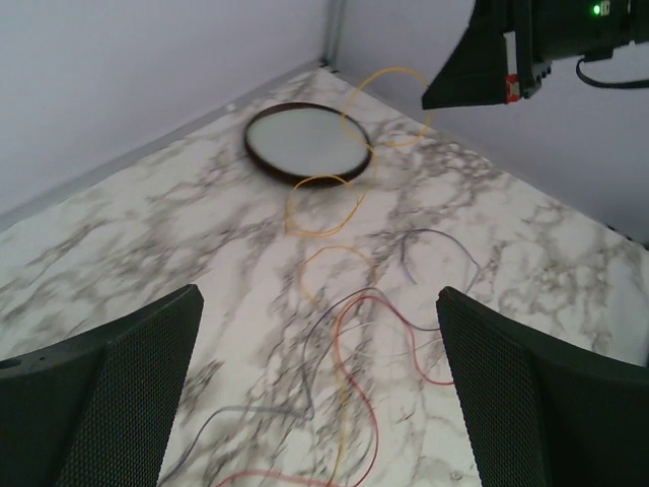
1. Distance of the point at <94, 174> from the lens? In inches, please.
About 22.4 inches from the camera.
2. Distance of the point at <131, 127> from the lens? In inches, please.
About 23.4 inches from the camera.
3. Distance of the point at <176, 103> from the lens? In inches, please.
About 25.2 inches from the camera.
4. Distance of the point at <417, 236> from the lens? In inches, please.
About 22.5 inches from the camera.
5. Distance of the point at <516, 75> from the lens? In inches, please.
About 11.4 inches from the camera.
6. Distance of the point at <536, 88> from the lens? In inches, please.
About 12.1 inches from the camera.
